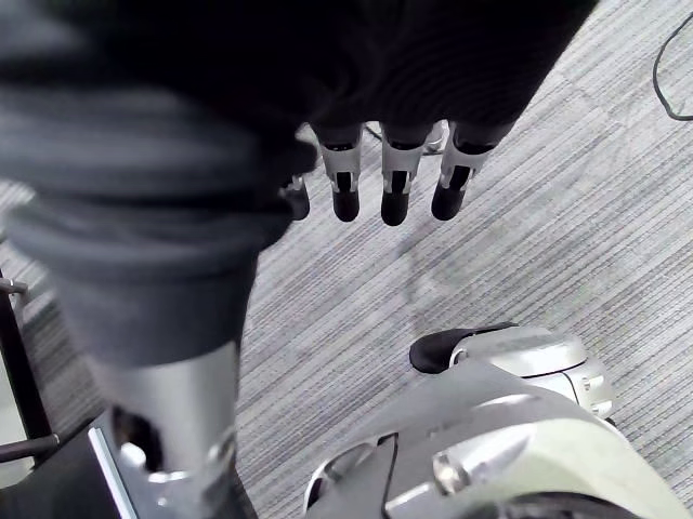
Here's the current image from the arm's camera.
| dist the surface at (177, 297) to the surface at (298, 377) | 582 mm |
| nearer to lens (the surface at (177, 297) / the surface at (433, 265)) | the surface at (177, 297) |
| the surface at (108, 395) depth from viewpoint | 72 mm |
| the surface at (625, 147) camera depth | 554 mm |
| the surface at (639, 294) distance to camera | 516 mm |
